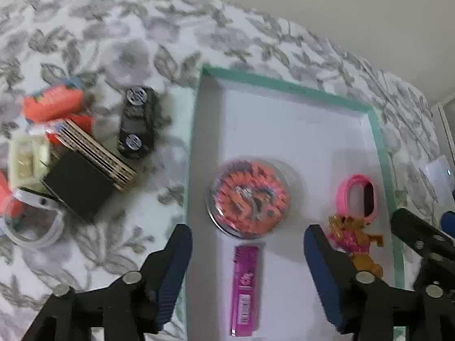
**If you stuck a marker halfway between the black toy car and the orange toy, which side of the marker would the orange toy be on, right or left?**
right

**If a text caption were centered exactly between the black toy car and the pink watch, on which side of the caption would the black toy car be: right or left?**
left

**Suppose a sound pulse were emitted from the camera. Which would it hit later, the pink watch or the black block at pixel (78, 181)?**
the pink watch

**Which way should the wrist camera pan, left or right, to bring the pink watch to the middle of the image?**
right

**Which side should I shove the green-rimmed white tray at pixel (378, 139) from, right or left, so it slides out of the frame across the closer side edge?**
left

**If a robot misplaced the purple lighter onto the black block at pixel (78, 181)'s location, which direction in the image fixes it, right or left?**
right

